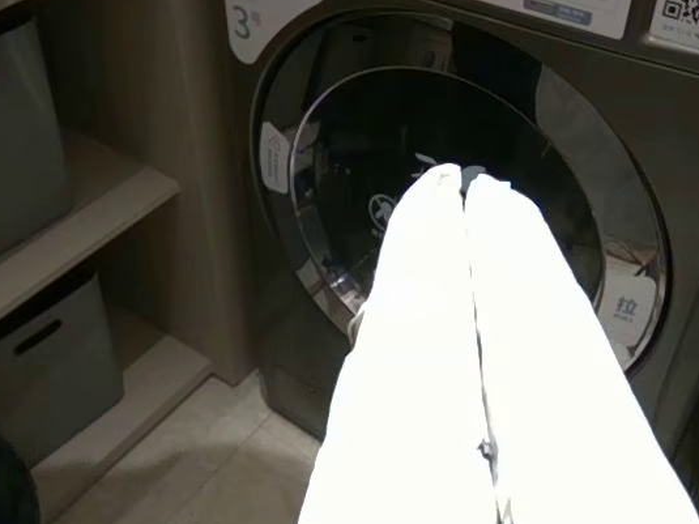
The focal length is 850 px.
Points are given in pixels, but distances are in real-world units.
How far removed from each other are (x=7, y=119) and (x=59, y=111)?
350 millimetres

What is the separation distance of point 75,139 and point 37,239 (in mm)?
235

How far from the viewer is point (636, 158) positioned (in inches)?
32.35

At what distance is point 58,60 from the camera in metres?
1.34

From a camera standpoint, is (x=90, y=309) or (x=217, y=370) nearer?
(x=90, y=309)

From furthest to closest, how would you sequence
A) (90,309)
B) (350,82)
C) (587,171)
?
1. (90,309)
2. (350,82)
3. (587,171)

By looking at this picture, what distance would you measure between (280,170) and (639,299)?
49.9cm

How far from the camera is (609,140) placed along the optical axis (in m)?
0.83

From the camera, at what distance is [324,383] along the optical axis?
138.6 cm

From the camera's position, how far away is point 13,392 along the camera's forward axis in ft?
4.31

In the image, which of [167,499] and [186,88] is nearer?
[186,88]

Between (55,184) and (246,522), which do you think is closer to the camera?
(55,184)

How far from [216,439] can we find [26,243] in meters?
0.51

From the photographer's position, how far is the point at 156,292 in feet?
5.24

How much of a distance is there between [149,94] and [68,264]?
26.9cm

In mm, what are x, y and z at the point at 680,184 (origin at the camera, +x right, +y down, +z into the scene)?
(321, -75, 814)

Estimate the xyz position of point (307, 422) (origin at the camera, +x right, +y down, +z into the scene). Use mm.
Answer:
(-72, 282, 1505)

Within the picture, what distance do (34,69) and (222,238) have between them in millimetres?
401

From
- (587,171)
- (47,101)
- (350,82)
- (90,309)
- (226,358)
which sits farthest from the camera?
(226,358)

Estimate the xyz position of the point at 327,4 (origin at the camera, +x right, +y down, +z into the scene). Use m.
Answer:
(-0.023, -0.280, 0.928)

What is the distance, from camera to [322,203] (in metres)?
1.15

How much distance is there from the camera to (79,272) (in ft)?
4.44

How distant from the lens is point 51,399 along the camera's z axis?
140.0 centimetres
